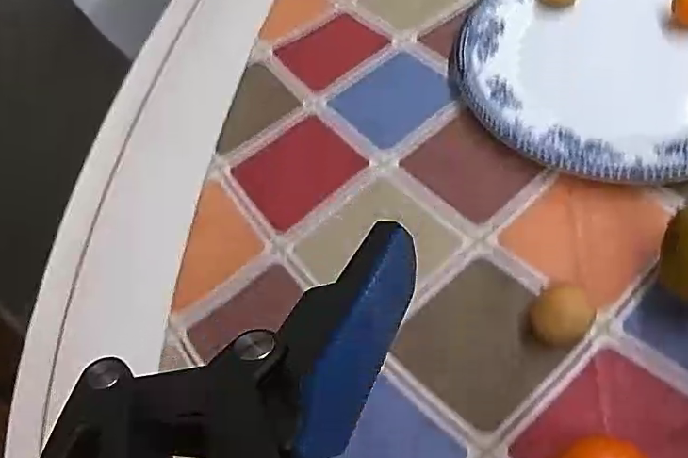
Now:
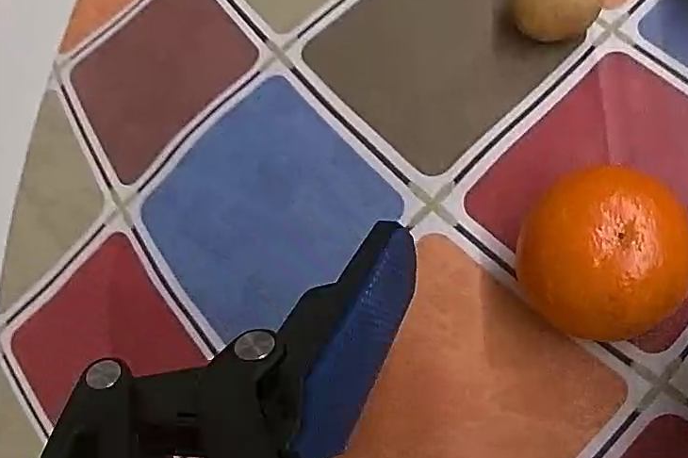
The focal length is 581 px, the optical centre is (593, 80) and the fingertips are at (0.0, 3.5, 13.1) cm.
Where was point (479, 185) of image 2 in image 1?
[517, 439]
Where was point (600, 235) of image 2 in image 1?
out of view
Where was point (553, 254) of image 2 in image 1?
out of view
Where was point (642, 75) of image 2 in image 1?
[625, 362]
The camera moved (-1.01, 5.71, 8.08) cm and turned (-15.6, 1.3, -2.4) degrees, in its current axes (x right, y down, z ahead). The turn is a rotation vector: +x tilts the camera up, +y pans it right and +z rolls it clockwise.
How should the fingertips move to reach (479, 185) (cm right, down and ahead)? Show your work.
Same point in image 1: (517, 439)
Lens distortion: too large to triangulate
Estimated depth ≈ 15.2 cm
Right of the camera = (x - centre x) × depth / focal length = (479 - 593) × 15.2 / 581 = -3.0 cm
Down from the camera = (y - centre y) × depth / focal length = (185 - 80) × 15.2 / 581 = 2.7 cm
Offset = (right, down, depth) - fingertips = (-3.0, 2.7, 15.2) - (0.0, 3.5, 13.1) = (-3.0, -0.8, 2.1) cm
If I closed now, would that point be between the fingertips? no
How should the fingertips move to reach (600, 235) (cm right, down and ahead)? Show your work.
Same point in image 1: out of view, so can't triangulate
Estimated depth ≈ 11.4 cm
Right of the camera = (x - centre x) × depth / focal length = (600 - 593) × 11.4 / 581 = 0.1 cm
Down from the camera = (y - centre y) × depth / focal length = (235 - 80) × 11.4 / 581 = 3.0 cm
Offset = (right, down, depth) - fingertips = (0.1, 3.0, 11.4) - (0.0, 3.5, 13.1) = (0.1, -0.5, -1.7) cm
If I closed now, would that point be between the fingertips? yes
